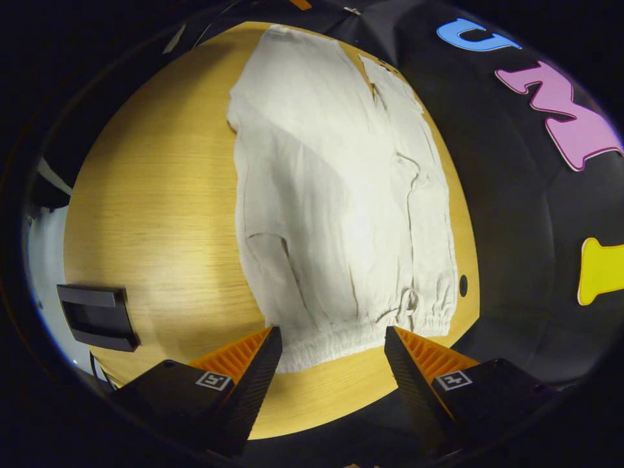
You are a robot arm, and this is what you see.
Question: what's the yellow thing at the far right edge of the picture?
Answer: a letter i cutout

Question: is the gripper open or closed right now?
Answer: the gripper is open.

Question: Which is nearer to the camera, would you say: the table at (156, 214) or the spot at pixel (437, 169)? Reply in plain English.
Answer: The table at (156, 214) is nearer the lens.

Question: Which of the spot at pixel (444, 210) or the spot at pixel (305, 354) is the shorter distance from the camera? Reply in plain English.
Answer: I'd say the spot at pixel (305, 354).

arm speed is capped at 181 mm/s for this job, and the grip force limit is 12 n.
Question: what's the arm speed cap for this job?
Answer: the arm speed is capped at 181 mm/s.

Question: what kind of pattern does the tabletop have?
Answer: light wood grain

